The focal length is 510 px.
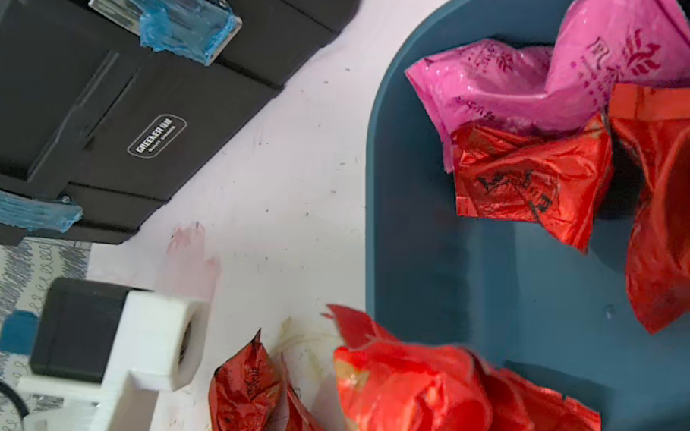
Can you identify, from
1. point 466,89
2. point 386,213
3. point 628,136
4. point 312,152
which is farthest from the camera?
point 312,152

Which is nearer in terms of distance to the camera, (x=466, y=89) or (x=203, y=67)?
(x=466, y=89)

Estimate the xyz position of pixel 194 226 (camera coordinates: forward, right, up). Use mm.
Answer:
(506, -131, -12)

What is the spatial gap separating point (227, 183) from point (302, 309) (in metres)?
0.159

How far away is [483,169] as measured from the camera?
0.220 meters

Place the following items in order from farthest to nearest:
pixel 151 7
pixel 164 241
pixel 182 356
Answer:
pixel 164 241 → pixel 151 7 → pixel 182 356

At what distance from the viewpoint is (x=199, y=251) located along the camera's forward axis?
491 mm

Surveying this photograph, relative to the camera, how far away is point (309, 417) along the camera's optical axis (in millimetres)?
313

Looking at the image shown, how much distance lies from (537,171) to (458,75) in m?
0.053

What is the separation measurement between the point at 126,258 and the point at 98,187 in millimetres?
129

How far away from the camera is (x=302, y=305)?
36.6cm

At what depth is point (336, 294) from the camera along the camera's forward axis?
0.342 m

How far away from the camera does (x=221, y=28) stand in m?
0.359

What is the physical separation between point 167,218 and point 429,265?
370mm

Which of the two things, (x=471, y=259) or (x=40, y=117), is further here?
(x=40, y=117)

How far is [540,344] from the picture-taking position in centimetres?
22.5

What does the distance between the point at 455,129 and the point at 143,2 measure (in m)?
0.205

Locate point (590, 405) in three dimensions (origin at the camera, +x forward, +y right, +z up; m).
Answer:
(0.200, 0.106, -0.077)

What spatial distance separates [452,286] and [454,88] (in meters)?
0.090

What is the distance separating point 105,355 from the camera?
19.3 cm

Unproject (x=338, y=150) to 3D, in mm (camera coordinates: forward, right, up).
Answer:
(374, -1, 42)

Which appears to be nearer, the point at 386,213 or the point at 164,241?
the point at 386,213

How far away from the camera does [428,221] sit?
0.837 ft
